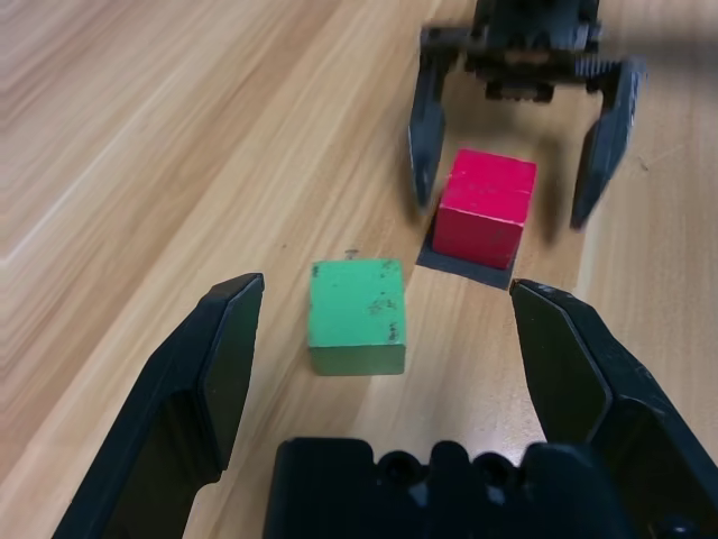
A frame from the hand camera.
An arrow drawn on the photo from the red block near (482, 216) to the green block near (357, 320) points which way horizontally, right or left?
left
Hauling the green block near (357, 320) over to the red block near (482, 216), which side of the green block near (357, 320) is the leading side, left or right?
right
